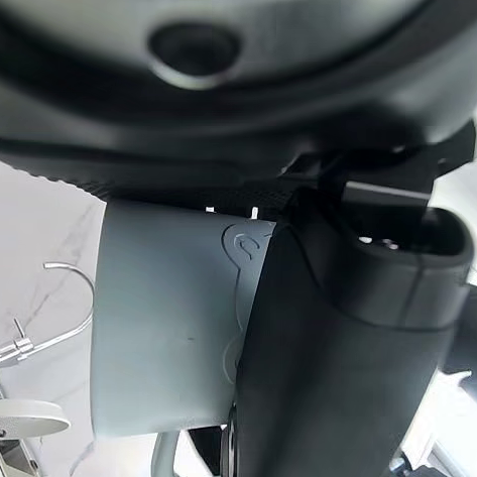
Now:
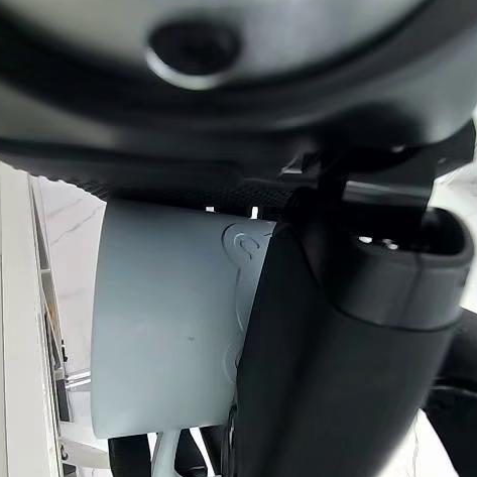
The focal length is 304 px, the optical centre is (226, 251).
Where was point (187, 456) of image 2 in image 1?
hidden
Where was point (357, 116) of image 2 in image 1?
on the gripper
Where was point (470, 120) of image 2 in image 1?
on the gripper
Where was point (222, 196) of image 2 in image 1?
on the gripper
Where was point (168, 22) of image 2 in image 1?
on the gripper
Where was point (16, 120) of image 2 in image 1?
on the gripper
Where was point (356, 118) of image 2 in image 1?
on the gripper
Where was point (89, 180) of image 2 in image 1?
on the gripper
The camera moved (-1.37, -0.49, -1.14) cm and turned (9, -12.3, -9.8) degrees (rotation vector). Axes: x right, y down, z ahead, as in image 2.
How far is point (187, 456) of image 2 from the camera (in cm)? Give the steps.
In image 1: hidden, so can't triangulate
Depth by eye ≈ 10.7 cm
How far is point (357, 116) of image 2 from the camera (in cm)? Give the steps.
In image 1: it moves with the camera, so can't triangulate
Depth by eye ≈ 5.3 cm
